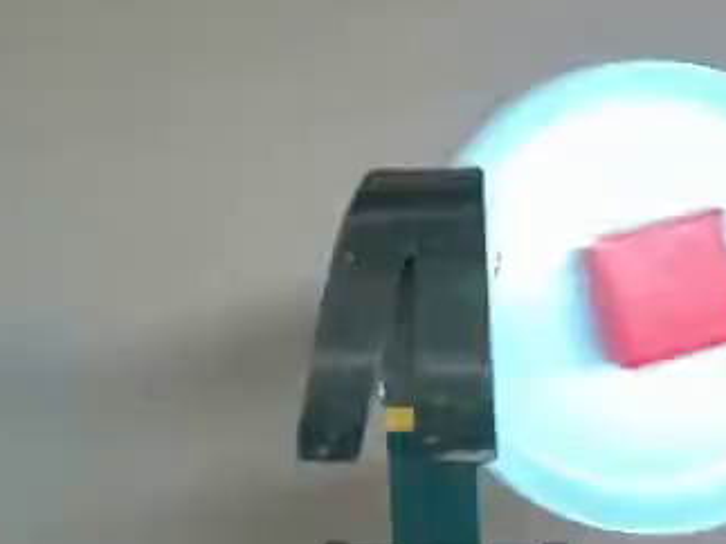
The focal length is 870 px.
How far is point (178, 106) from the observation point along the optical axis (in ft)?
1.195

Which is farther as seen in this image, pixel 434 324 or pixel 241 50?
pixel 241 50

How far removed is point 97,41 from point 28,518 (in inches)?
7.50

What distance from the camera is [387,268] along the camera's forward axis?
125 mm

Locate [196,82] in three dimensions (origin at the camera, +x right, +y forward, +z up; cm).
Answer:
(-6.4, 36.4, 7.5)

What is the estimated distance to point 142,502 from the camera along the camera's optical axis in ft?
1.176

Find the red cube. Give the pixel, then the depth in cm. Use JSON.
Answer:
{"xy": [670, 286], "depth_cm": 29.5}

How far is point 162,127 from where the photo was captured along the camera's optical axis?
364mm

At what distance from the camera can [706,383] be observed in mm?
337

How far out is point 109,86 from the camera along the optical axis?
36.7 cm

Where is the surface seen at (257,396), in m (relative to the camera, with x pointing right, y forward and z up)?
(-0.041, 0.357, -0.050)

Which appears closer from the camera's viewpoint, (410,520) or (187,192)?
(410,520)

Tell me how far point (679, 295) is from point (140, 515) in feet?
0.745

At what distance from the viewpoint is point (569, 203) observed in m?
0.345

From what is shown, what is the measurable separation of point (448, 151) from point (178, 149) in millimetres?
107

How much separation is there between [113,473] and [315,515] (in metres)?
0.081

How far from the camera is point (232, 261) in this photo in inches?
14.17
